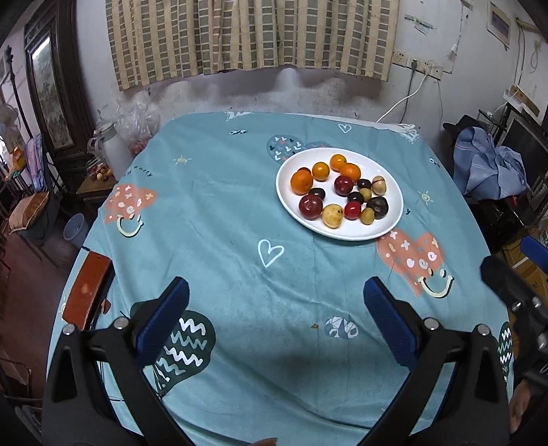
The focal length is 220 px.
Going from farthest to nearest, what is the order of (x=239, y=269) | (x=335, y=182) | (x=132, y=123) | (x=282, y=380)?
(x=132, y=123) > (x=335, y=182) > (x=239, y=269) > (x=282, y=380)

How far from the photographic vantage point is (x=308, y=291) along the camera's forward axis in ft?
0.99

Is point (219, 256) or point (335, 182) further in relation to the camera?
point (335, 182)

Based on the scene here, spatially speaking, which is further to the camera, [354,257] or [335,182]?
[335,182]

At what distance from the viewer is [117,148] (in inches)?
30.51

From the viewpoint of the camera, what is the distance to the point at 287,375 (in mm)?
229

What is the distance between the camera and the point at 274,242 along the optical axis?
0.36 metres

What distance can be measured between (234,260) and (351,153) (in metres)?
0.36

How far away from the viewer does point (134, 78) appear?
0.80 m

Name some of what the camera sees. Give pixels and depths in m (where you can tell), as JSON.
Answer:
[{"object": "round table", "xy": [223, 222], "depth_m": 0.383}, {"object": "brown leather case", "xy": [86, 292]}, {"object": "white kettle", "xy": [112, 152], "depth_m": 0.760}, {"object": "white plate", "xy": [395, 211], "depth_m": 0.369}]

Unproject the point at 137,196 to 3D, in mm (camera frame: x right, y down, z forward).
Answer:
(-305, -57, 411)

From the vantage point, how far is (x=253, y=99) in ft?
3.39

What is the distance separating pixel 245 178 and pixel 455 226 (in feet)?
1.60

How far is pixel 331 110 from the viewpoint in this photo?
105.7cm

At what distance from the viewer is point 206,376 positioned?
0.22 meters

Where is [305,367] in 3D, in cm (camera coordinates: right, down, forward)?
(4.1, 19.0, 23.6)

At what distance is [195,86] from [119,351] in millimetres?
1261

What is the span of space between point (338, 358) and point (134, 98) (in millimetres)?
1521
